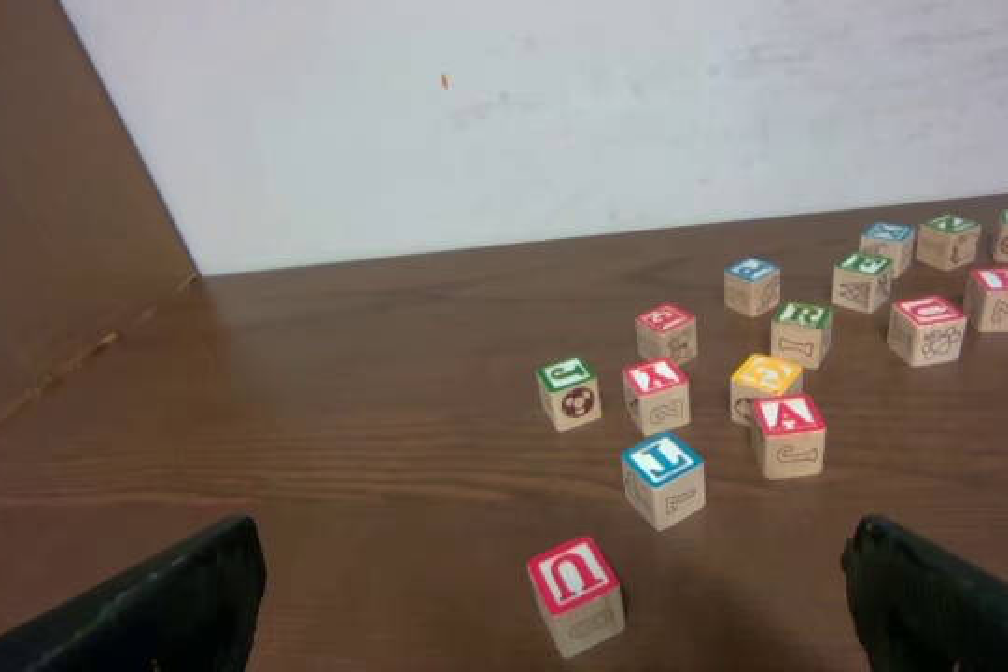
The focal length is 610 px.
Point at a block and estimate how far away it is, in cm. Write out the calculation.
Pixel: (572, 577)
Endpoints: (540, 612), (616, 577)
Size in pixels = √((616 − 540)² + (612 − 577)²) = 84 px
True size ≈ 3.3 cm
Distance = focal length × true size ÷ size in pixels = 610 × 3.3 ÷ 84 = 24.0 cm
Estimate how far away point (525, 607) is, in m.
0.273
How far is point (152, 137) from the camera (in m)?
0.632
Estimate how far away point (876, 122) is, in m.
0.532
